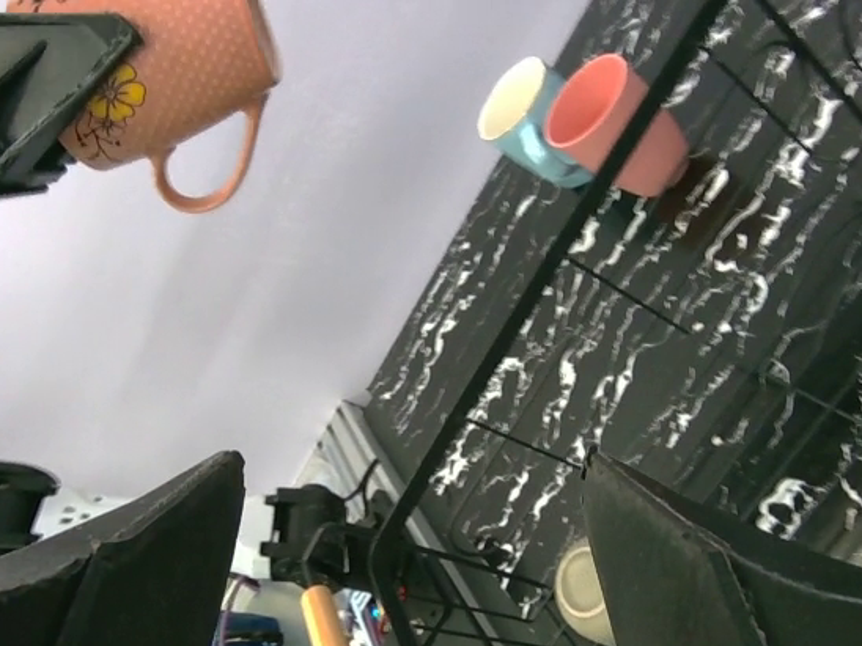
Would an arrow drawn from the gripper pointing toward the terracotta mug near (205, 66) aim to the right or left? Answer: Left.
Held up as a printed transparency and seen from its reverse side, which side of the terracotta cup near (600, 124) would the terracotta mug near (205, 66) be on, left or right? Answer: Right.
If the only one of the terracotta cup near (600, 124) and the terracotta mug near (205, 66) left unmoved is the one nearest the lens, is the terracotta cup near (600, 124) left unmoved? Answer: No.
